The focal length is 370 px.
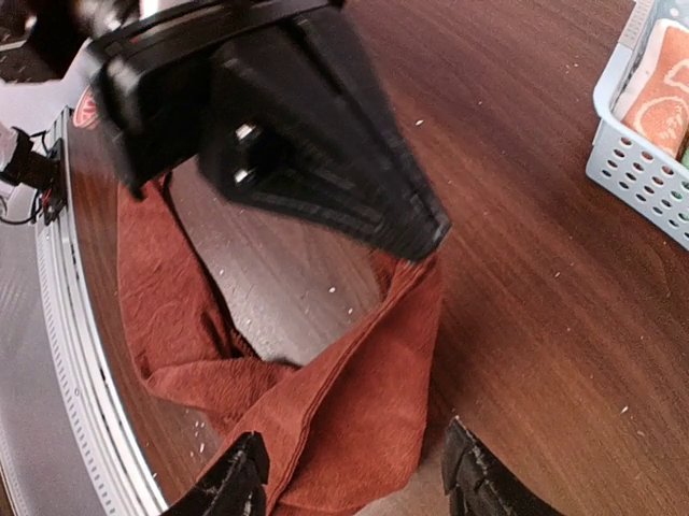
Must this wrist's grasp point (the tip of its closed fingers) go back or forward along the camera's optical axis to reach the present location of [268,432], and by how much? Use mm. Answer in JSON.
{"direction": "forward", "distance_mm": 104}

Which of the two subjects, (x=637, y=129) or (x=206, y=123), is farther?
(x=637, y=129)

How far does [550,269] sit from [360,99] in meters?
0.19

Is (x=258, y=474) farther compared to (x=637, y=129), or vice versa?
(x=637, y=129)

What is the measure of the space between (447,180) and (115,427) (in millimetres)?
422

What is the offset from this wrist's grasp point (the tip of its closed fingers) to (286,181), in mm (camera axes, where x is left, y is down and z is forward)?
(23, -80, 27)

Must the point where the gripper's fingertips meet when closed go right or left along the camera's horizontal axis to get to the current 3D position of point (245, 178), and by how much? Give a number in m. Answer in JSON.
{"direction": "left", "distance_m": 0.036}

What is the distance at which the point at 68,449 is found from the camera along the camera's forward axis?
13.44 inches

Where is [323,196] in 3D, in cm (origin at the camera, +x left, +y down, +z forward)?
(0.8, -1.9, 11.6)

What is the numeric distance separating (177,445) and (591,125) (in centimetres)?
45.5

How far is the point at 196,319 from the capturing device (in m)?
0.30

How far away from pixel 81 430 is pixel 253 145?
0.47 meters

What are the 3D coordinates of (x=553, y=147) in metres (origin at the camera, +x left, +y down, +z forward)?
(-0.154, -0.082, 0.237)

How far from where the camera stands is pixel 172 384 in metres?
0.27

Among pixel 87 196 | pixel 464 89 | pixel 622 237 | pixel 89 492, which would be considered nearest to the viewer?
pixel 622 237

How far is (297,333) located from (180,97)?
21.5 centimetres

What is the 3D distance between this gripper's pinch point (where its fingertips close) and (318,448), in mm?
124

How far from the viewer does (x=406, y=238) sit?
0.337ft

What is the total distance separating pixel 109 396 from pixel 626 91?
1.816 ft

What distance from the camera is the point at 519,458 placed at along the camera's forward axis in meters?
0.20

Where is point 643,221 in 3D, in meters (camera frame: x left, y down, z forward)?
(-0.210, -0.024, 0.202)

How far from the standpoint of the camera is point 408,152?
0.10 m

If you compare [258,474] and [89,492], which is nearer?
[258,474]

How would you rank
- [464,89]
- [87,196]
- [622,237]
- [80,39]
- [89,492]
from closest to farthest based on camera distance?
[80,39], [622,237], [464,89], [89,492], [87,196]

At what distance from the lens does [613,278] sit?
0.20 metres

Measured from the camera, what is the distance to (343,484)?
0.19 metres

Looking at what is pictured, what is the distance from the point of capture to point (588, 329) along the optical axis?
0.20 m
